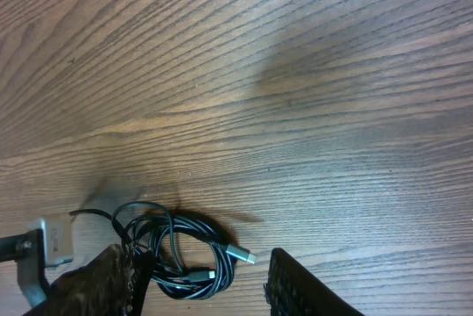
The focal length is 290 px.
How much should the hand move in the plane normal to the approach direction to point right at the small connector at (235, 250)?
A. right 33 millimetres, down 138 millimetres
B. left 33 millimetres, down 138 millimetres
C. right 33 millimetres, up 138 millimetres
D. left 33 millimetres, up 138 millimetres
A

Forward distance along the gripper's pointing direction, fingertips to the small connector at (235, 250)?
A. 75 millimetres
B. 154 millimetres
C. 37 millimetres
B

